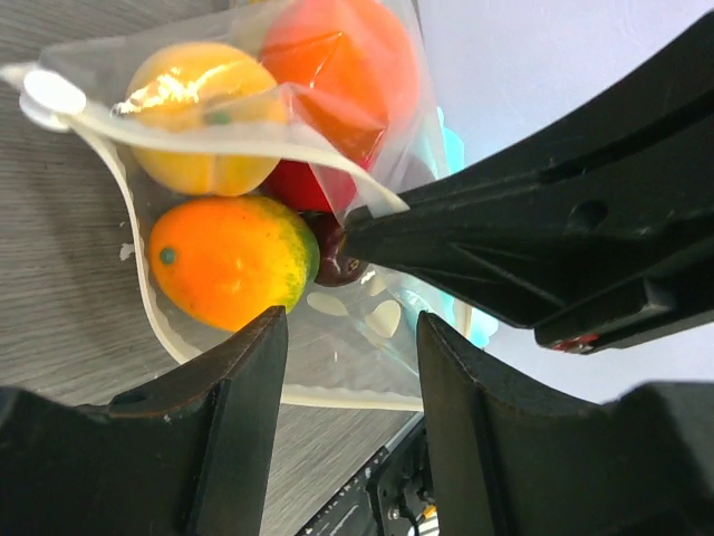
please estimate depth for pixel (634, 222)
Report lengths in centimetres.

11 centimetres

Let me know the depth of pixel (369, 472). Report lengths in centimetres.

37 centimetres

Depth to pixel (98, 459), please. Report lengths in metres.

0.05 metres

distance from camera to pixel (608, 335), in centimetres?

15 centimetres

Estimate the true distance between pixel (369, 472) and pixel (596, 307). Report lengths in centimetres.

28 centimetres

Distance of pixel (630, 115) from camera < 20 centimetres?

yes

